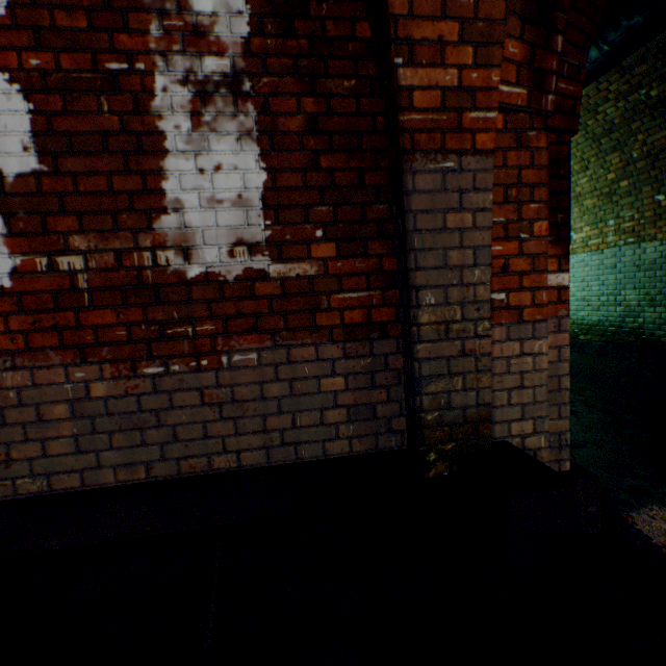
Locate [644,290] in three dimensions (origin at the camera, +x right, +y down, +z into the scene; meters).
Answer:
(4.95, -0.67, 5.29)

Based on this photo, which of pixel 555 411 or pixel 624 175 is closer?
pixel 555 411

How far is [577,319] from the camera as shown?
6578 mm

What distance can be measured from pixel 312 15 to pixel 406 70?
61cm

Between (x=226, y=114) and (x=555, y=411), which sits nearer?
(x=226, y=114)

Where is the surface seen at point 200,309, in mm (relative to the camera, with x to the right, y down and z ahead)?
(-689, -122, 1730)

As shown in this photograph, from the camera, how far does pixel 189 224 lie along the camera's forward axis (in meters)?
1.69

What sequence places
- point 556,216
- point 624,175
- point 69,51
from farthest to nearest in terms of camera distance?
point 624,175
point 556,216
point 69,51

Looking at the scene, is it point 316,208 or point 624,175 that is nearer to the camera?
point 316,208

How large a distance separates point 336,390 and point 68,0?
7.40 feet

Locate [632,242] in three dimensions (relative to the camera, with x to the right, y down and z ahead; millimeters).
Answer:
(4850, -1459, 5398)

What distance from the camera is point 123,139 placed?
1.61 meters

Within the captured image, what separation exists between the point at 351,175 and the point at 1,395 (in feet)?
6.83

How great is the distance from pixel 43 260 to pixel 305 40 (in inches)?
66.9

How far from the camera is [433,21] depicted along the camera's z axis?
1511 mm

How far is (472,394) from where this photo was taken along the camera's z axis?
178 centimetres

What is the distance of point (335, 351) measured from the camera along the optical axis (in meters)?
1.85

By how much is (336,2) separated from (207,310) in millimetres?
1699

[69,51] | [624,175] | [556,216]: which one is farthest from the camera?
[624,175]

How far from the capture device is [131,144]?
1620 millimetres

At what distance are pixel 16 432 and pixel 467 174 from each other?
2.59m

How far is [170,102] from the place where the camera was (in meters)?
1.63

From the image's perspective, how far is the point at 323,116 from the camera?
1729mm
